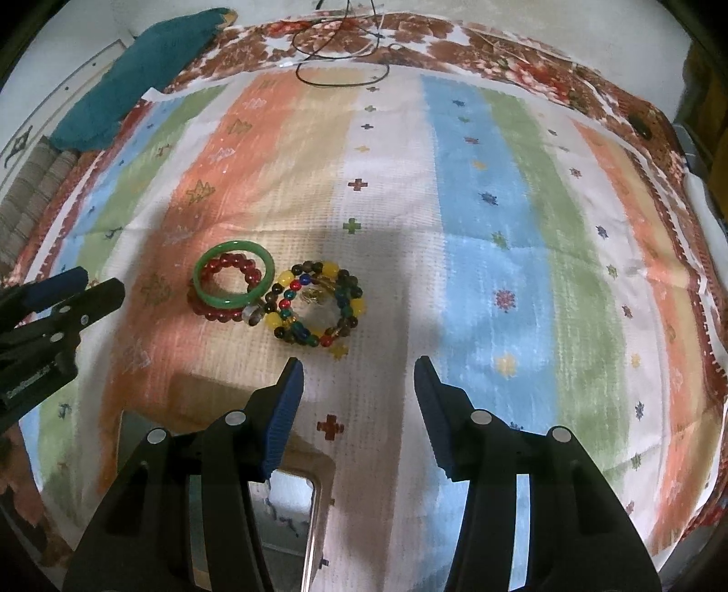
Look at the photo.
Q: Camera distance of the surface at (300, 512)? Measure in meters.
A: 0.155 m.
Q: Depth order question: does the surface at (556, 112) come after the surface at (508, 321) going away from the camera?
A: Yes.
Q: Depth of the surface at (499, 357) from the viewer? Measure in meters.
A: 0.203 m.
Q: How far is the surface at (395, 92) from me, looking through this camera? Measure in meters.
A: 0.357 m.
Q: Range to the surface at (330, 124)? Measure in meters.
A: 0.319 m.
Q: Distance from camera to the surface at (484, 257): does it exceed 0.12 m?
A: Yes.
Q: Measure the surface at (508, 321) to the surface at (395, 92), straight line. Measure in meters.
A: 0.382 m.
